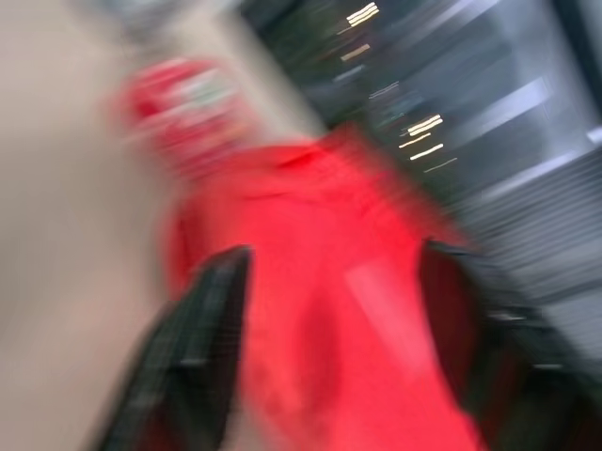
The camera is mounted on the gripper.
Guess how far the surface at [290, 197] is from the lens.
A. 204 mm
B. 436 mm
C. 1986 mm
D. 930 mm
A
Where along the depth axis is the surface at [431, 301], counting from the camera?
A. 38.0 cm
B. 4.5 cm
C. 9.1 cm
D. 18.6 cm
C
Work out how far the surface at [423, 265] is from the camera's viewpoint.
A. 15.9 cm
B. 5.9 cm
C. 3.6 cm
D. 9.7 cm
D
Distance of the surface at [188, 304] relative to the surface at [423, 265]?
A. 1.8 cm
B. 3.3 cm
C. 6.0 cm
C
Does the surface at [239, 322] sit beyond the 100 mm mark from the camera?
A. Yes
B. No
B
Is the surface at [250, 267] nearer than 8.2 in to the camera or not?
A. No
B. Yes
B
